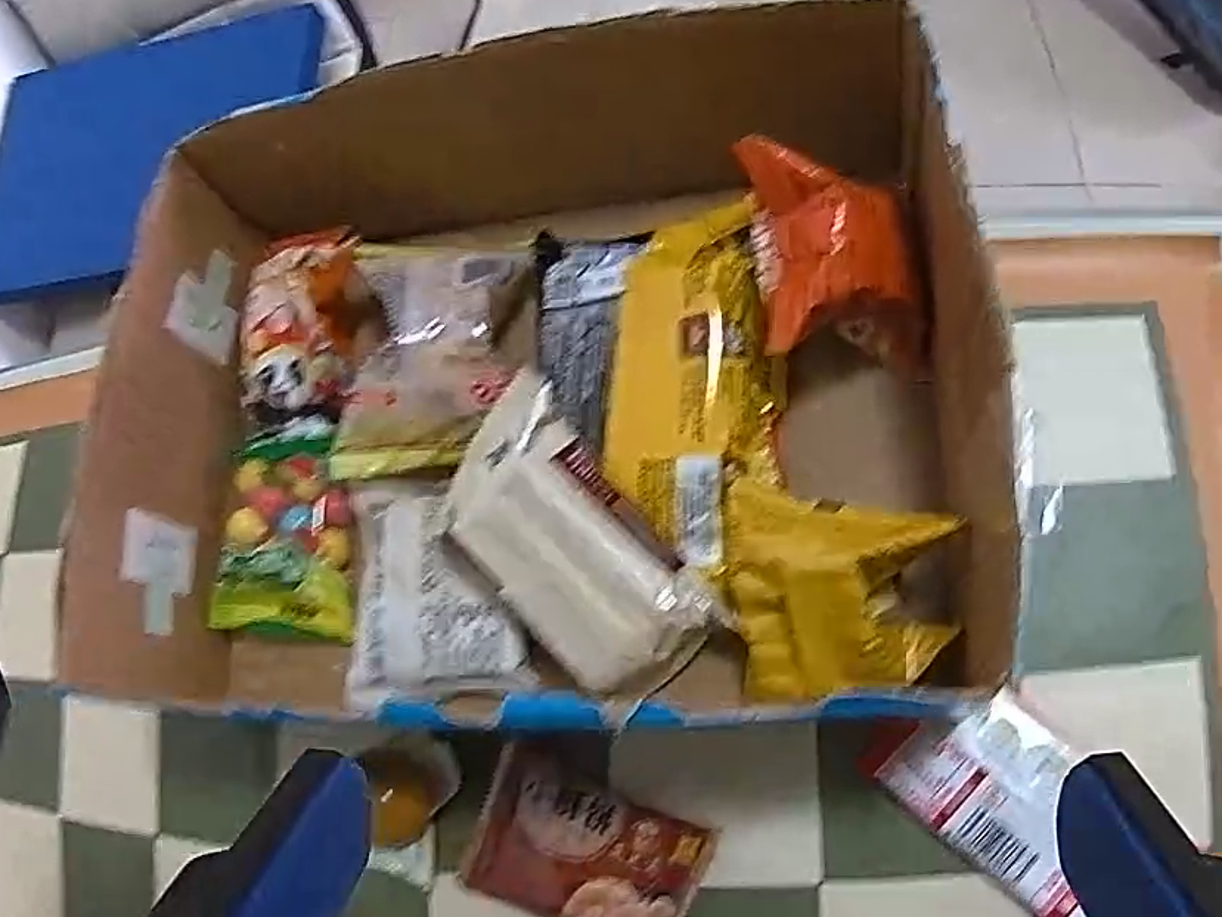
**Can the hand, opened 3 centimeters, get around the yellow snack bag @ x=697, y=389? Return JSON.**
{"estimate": false}

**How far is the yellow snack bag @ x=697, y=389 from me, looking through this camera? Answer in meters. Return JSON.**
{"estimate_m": 0.318}

